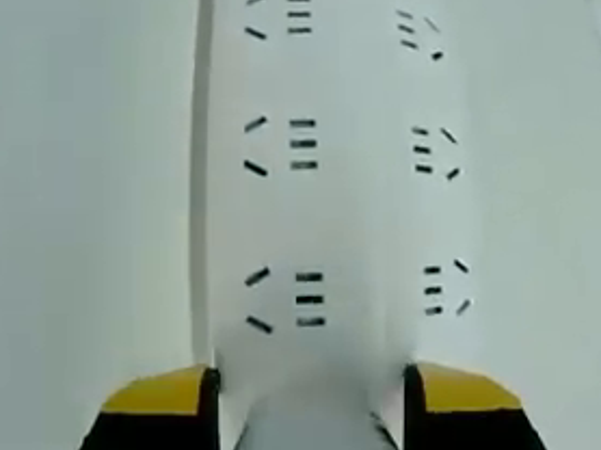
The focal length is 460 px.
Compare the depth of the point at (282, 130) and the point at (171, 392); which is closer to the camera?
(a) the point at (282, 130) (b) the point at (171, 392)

b

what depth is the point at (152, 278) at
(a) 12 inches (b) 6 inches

b

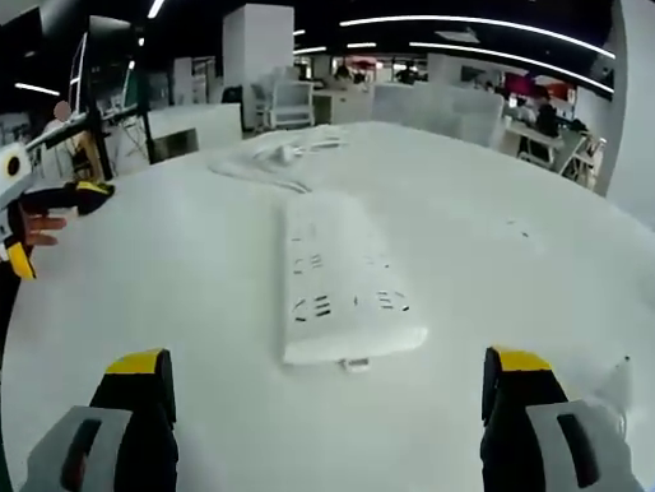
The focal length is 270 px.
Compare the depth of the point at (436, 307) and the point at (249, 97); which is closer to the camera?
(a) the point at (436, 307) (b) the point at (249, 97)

a

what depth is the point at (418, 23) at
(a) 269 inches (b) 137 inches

b

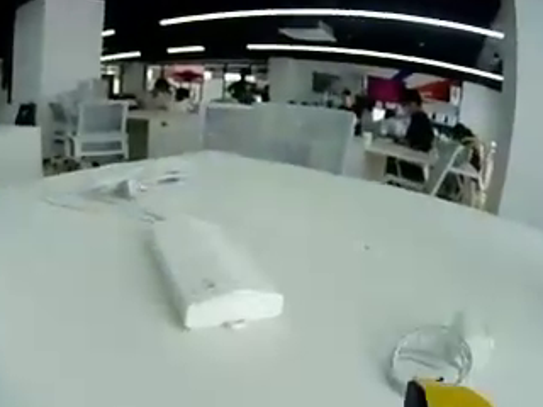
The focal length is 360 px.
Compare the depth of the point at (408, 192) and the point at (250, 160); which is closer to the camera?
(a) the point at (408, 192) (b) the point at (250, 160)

a

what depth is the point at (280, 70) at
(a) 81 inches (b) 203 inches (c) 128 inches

b

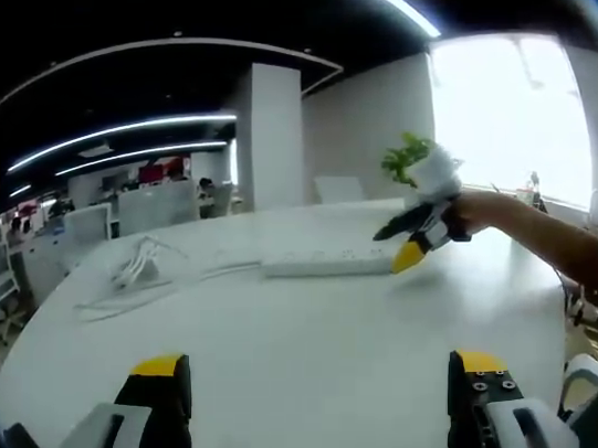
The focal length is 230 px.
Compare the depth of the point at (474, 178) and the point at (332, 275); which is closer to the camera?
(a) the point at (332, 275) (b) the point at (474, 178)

a

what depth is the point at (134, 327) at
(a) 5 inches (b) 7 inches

b

